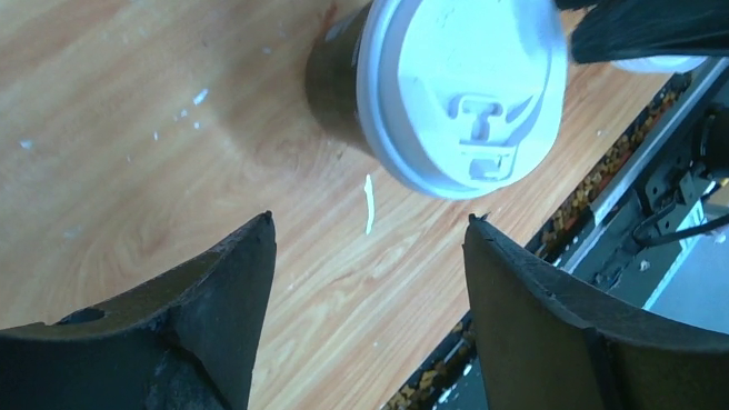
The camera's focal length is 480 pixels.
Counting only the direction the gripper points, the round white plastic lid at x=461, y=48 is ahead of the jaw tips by 5.1 centimeters.
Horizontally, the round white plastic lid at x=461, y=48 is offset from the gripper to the right.
